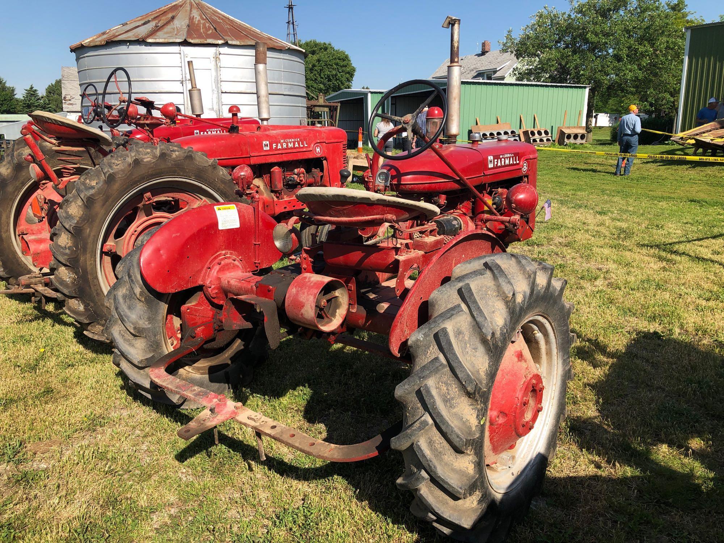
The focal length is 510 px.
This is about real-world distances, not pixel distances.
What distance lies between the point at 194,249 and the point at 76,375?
195cm

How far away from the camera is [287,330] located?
9.86 ft

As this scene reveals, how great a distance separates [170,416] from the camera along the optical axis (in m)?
3.30

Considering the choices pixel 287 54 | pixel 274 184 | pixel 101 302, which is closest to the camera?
pixel 101 302

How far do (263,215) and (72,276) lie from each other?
5.89 ft

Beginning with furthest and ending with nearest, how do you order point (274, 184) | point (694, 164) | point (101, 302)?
point (694, 164) > point (274, 184) > point (101, 302)

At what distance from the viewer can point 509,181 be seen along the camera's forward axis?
4.66 meters

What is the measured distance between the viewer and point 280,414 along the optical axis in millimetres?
3256

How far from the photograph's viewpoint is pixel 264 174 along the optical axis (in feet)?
21.6

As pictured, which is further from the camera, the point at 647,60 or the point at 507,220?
the point at 647,60

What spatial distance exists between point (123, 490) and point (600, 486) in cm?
246

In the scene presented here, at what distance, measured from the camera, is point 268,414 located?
327 cm

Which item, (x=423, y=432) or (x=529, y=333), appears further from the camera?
(x=529, y=333)

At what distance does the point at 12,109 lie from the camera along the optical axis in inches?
2992

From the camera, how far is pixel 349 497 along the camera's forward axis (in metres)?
2.55

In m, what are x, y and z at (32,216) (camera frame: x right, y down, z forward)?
(-3.54, -0.59, 5.44)

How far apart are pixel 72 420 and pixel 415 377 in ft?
8.37

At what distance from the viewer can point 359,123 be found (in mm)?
32688

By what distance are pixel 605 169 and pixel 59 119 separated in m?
14.8

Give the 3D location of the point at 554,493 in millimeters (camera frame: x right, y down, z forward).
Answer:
(969, 1118, 2547)

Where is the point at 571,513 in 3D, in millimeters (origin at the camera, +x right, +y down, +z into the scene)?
(1003, 1155, 2422)

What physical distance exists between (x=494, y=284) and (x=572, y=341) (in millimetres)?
909

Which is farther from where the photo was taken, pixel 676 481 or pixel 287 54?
pixel 287 54
